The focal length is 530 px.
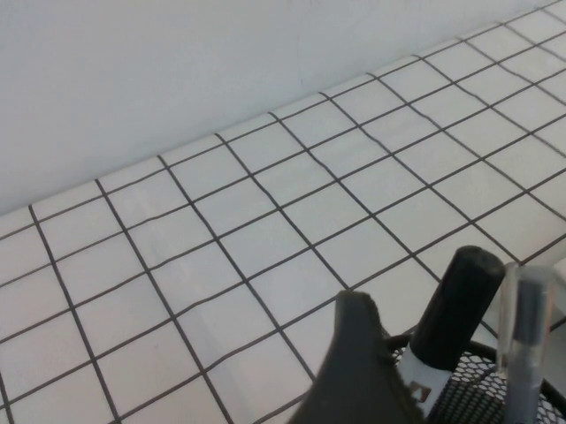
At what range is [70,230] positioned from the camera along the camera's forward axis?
14.47 inches

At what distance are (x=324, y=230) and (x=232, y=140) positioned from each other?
117mm

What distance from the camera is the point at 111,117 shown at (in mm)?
376

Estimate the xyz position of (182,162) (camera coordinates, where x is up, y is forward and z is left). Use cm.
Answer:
(4.3, 40.6, 7.2)

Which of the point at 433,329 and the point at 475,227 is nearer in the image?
the point at 433,329

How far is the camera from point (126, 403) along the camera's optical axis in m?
0.281

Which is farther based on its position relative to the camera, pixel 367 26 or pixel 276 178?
pixel 367 26

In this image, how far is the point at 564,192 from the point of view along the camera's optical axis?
358 millimetres

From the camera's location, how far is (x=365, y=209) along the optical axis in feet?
1.187

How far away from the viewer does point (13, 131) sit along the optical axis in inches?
13.67

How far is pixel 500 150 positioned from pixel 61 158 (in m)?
0.313

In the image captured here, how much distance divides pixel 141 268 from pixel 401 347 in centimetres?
20.3

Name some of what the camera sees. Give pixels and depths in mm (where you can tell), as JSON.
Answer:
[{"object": "mesh holder", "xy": [483, 394]}, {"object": "black-capped marker", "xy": [459, 300], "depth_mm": 157}, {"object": "clear pen", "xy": [526, 344]}]

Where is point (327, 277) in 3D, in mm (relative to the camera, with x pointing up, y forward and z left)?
(-36, 326, -31)

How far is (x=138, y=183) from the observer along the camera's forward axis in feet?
1.293

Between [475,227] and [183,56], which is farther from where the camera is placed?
[183,56]

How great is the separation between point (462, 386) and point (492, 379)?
11 millimetres

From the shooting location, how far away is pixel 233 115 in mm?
432
